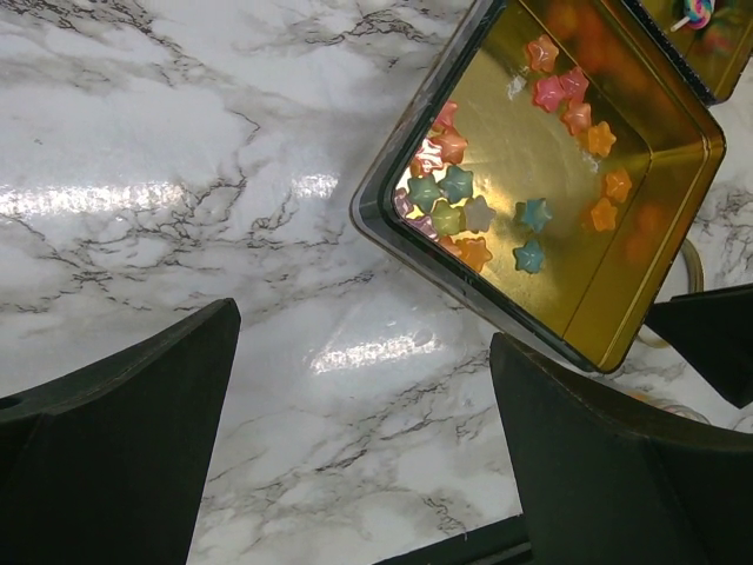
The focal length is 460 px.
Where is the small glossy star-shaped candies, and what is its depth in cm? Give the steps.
Location: (453, 200)
Edge pixels: (455, 166), (455, 203)
Apparent size = 203 - 166 = 37 px
Physical size ≈ 2.1 cm
Depth = focal length × physical size / apparent size = 460 × 2.1 / 37 = 26.1 cm
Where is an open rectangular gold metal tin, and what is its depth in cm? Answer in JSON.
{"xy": [641, 277], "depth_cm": 28.0}
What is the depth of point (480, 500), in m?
0.298
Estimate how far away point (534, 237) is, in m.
0.289
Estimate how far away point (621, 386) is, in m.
0.339
